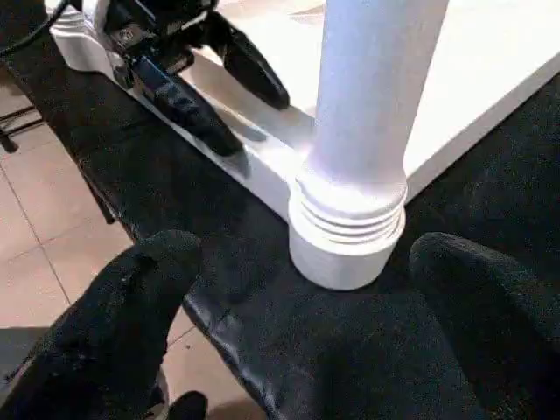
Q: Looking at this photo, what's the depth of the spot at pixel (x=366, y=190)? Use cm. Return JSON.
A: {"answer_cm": 16.4}
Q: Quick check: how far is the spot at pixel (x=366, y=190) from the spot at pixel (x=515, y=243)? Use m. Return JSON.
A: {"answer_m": 0.133}
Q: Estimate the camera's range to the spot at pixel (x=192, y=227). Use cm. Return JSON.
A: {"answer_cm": 24.4}
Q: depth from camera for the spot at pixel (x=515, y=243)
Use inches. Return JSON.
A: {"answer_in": 8.9}
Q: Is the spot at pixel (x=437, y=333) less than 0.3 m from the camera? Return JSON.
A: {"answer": true}
